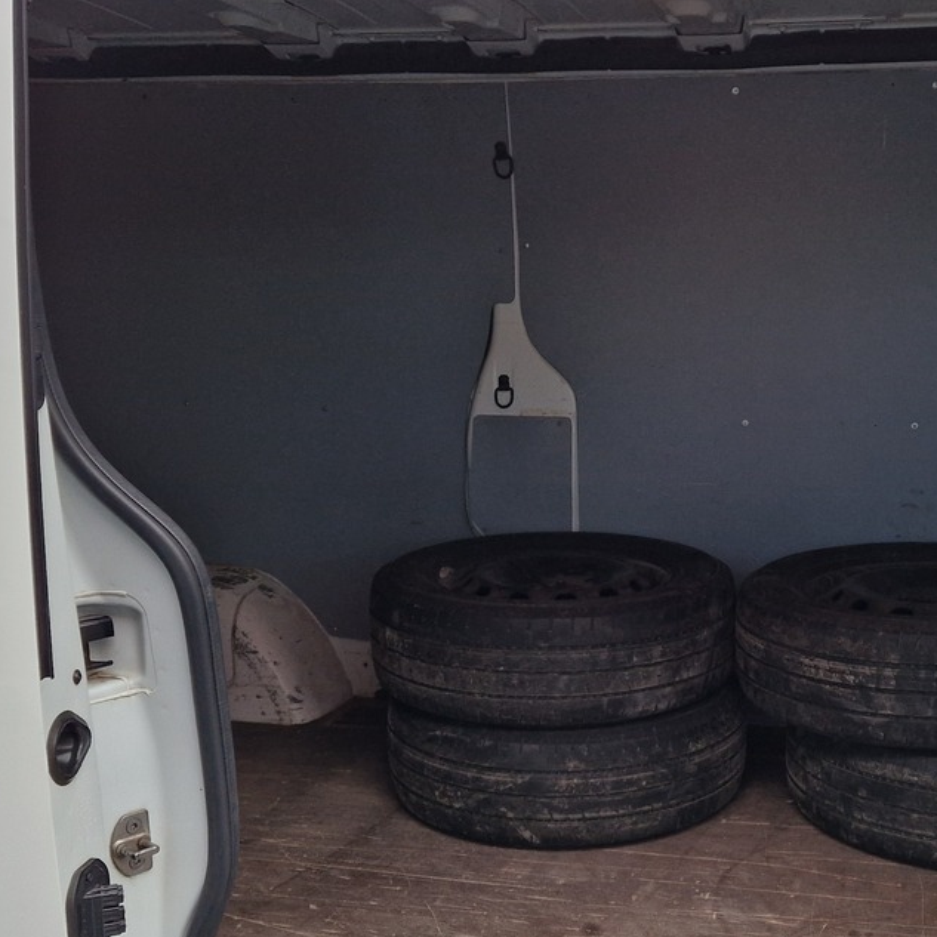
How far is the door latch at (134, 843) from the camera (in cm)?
127.2
